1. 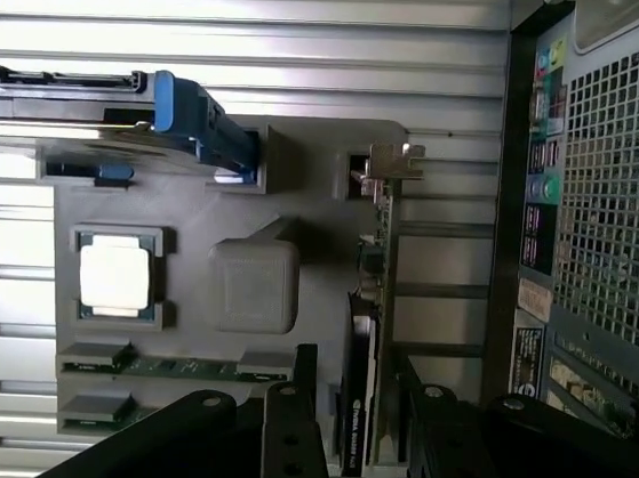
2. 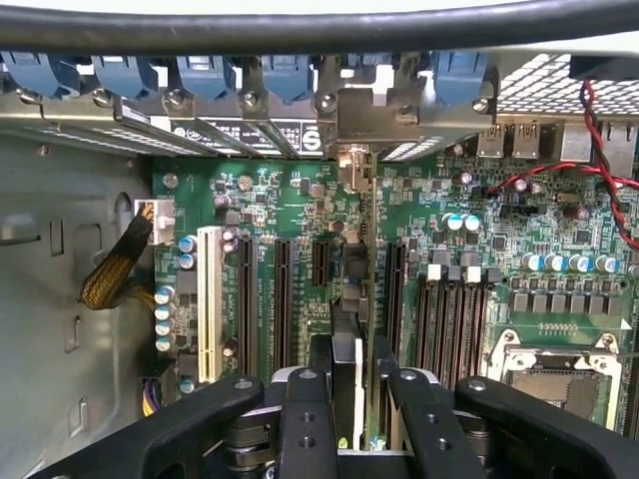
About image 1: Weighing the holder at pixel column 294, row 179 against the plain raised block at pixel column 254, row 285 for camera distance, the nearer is the plain raised block.
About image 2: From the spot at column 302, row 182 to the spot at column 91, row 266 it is 0.111 m.
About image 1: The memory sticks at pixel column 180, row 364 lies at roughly 0.282 m from the camera.
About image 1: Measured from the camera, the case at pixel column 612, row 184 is 0.185 m away.
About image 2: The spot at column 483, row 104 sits 0.102 m from the camera.
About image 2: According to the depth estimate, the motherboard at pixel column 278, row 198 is 0.218 m from the camera.
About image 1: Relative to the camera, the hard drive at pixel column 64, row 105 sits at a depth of 0.127 m.
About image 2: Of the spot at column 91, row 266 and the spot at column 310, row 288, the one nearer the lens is the spot at column 91, row 266.
